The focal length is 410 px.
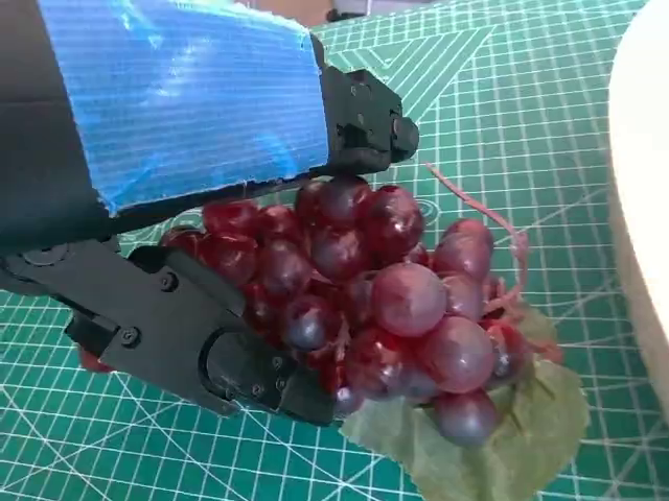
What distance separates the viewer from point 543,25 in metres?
0.231

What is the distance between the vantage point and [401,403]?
0.432 ft

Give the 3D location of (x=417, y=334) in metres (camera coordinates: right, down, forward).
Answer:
(0.021, 0.020, 0.100)

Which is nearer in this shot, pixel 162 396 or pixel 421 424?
pixel 421 424

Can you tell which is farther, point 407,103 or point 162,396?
point 407,103

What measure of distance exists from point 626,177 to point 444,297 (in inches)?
2.10

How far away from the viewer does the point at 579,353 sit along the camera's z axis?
13.1 centimetres

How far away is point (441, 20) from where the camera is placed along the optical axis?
0.855 ft

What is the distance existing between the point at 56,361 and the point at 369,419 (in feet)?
0.479

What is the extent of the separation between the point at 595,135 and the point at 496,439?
0.143 m

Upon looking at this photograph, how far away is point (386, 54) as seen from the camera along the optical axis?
0.835ft

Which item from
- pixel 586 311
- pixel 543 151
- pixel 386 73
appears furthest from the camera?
pixel 386 73

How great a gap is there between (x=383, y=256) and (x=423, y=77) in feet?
0.515

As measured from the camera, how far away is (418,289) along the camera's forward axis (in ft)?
0.319

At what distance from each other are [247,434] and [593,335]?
0.121 meters

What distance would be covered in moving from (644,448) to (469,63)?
200mm

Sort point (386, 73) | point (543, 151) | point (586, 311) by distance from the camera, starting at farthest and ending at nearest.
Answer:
1. point (386, 73)
2. point (543, 151)
3. point (586, 311)

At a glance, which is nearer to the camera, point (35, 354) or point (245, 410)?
point (245, 410)

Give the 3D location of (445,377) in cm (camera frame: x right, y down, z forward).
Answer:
(2.7, 2.9, 9.6)

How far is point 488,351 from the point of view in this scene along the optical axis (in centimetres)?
9.7

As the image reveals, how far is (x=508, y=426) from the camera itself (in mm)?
112

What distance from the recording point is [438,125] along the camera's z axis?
20.8 centimetres

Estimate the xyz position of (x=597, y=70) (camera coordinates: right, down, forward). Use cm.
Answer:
(13.1, -9.1, 20.1)
